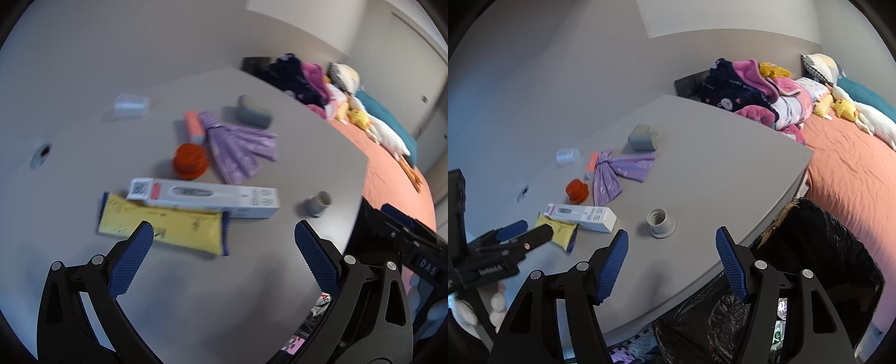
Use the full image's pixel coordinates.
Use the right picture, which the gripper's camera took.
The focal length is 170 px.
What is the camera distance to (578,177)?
33.9cm

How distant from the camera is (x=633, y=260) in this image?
0.19 m

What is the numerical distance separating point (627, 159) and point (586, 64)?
0.33 meters

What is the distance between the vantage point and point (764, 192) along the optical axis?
8.13 inches

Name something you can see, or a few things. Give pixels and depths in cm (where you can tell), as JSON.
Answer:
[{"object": "grey counter", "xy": [700, 173], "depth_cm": 25.6}, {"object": "black-lined bin", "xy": [820, 252]}]

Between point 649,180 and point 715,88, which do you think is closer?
point 649,180

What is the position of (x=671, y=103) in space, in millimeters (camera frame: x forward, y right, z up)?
(468, -7, 255)

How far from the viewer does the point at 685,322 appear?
21.0cm

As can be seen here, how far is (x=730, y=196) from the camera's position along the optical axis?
0.713 feet

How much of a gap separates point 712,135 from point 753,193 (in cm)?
15.0

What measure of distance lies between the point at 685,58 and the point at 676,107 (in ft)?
0.79

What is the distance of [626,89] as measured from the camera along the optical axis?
453 mm

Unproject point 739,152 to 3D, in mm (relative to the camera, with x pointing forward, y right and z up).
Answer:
(266, 109, 59)

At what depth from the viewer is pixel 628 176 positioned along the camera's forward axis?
287mm

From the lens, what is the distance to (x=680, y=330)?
20.6 centimetres

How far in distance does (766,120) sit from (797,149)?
201 millimetres

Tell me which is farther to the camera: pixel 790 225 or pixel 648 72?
pixel 648 72

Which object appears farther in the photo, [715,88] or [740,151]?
[715,88]
